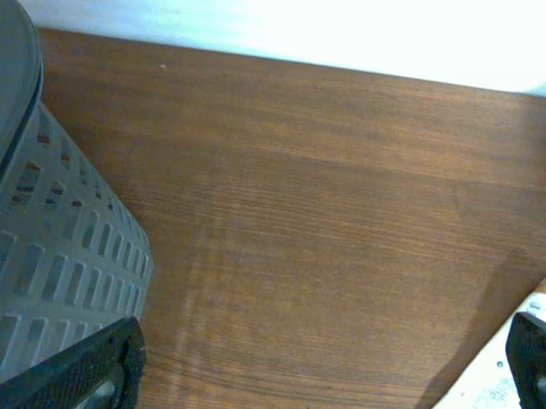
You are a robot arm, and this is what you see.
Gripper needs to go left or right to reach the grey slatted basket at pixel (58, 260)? Left.
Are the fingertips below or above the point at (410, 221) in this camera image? Below.
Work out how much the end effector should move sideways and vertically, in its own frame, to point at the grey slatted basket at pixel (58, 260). Left: 0.163 meters, down: 0.056 meters.
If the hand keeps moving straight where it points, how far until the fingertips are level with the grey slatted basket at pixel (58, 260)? 0.114 meters.
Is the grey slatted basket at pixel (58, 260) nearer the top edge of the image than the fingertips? Yes.
